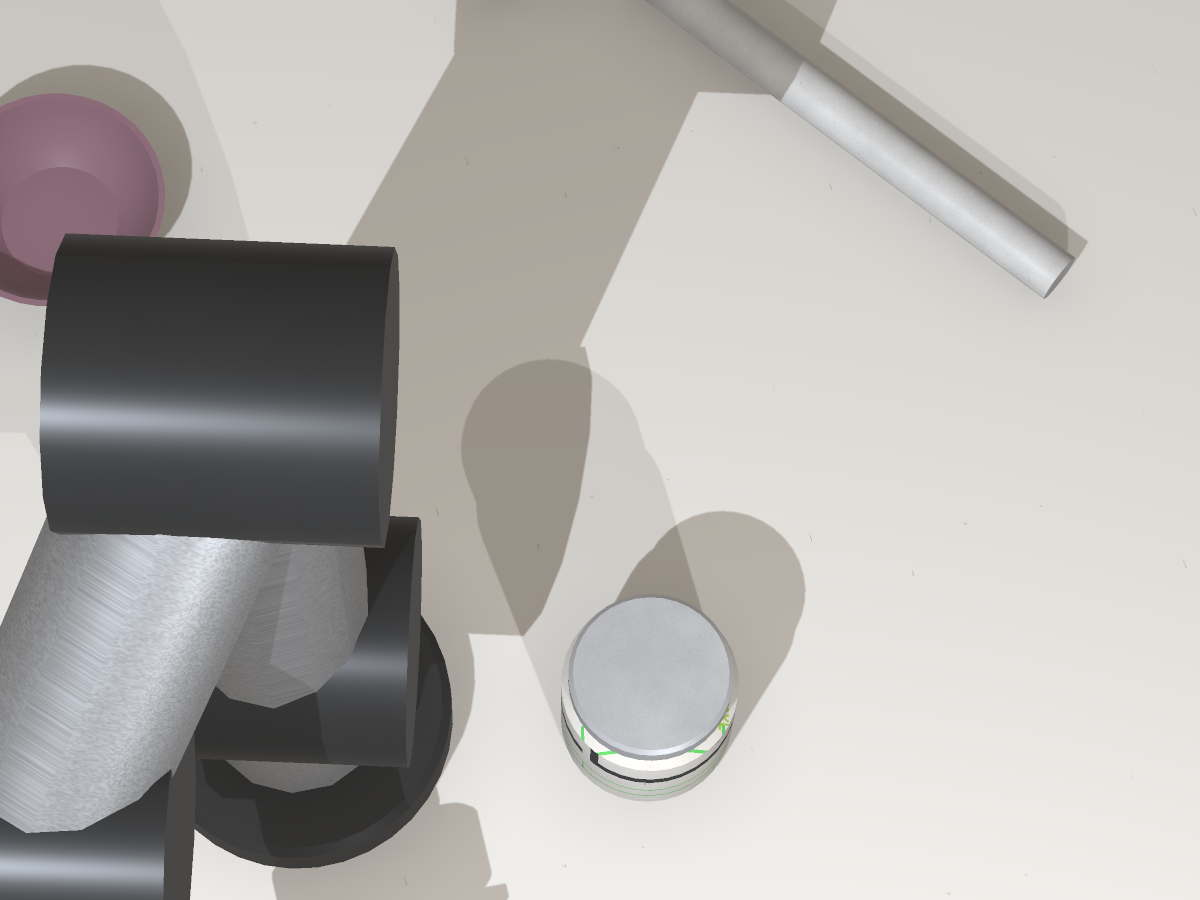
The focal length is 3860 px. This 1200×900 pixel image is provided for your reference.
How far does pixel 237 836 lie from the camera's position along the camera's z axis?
176.0 centimetres

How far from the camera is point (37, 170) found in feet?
6.18

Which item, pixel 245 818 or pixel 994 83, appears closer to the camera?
pixel 245 818

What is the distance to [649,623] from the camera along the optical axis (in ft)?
5.67

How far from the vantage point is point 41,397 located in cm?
133.3

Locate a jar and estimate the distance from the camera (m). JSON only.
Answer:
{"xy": [648, 697], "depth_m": 1.719}

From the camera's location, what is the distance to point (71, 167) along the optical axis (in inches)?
74.19

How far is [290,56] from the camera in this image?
1907 millimetres

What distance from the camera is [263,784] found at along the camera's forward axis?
1.76m

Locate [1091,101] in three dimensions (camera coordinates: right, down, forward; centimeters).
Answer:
(24.2, -17.2, 190.5)

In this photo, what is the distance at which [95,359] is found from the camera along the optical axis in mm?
1333

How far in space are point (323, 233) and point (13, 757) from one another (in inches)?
19.99

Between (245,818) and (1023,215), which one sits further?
(1023,215)

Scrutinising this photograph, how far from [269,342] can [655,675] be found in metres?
0.43

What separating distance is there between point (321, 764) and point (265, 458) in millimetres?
408

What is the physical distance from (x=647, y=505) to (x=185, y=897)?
39.9 centimetres

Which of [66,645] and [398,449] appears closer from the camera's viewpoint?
[66,645]

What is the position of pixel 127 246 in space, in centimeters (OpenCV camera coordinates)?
(-16.7, -7.2, 136.7)
